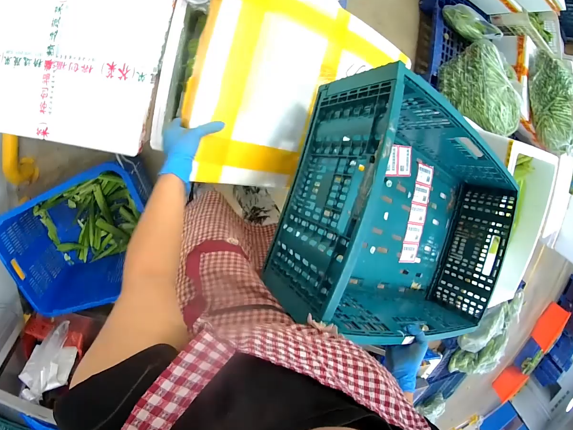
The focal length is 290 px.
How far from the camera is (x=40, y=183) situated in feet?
3.152

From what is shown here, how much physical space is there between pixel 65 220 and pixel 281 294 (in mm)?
1148

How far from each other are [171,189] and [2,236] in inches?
38.27

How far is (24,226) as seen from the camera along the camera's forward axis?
88.0cm

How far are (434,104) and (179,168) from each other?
1.445ft

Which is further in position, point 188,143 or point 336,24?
point 336,24

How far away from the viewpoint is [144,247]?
36.7 cm

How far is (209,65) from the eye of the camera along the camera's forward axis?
17.86 inches

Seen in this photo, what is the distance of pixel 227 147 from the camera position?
1.755 feet

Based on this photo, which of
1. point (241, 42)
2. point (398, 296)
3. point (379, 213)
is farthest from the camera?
point (398, 296)

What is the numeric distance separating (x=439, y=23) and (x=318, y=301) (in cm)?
142.7

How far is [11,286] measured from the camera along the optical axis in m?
0.980

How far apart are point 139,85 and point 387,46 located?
63.2 cm

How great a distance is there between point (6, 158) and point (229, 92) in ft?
3.205

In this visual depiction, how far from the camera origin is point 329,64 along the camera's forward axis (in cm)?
59.1

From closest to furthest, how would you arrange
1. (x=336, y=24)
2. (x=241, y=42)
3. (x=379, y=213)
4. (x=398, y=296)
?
(x=241, y=42) → (x=336, y=24) → (x=379, y=213) → (x=398, y=296)

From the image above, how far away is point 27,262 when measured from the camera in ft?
2.786

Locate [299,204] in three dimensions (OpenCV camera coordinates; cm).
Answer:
(2.3, -1.8, 53.2)

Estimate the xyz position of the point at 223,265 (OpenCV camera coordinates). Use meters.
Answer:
(-0.110, 0.092, 0.512)

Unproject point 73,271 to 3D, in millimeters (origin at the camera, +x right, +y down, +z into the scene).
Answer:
(-972, 284, 1081)

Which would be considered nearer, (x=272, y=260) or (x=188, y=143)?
(x=188, y=143)

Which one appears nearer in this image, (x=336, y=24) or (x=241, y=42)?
(x=241, y=42)

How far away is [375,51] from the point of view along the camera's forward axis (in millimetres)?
626
